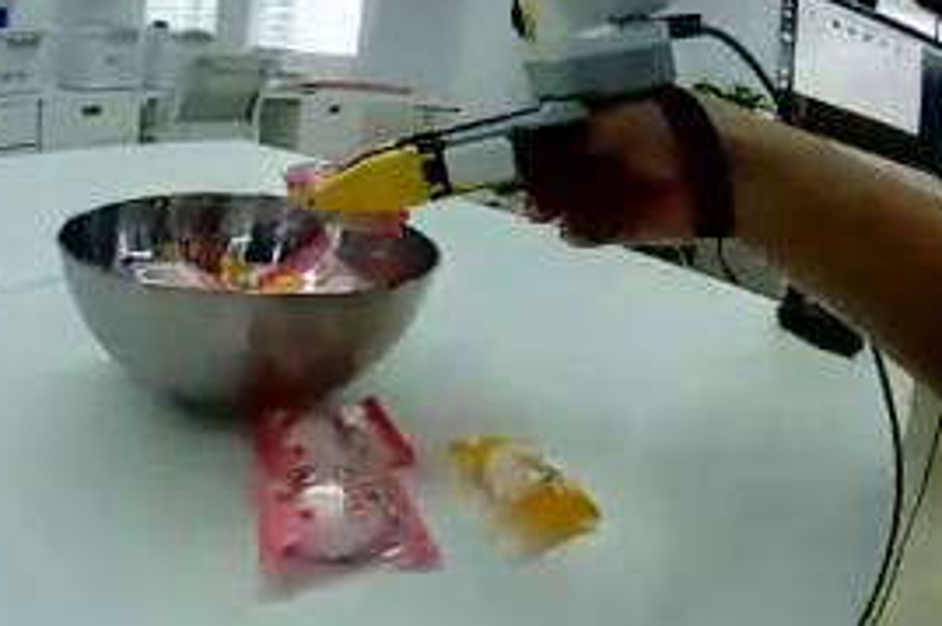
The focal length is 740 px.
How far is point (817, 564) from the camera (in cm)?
31.5
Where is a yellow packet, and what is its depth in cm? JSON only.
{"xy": [544, 505], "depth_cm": 31.7}
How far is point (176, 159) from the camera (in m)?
1.09
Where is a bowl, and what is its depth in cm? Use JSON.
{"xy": [232, 351], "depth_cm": 30.6}
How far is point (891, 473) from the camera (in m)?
0.42
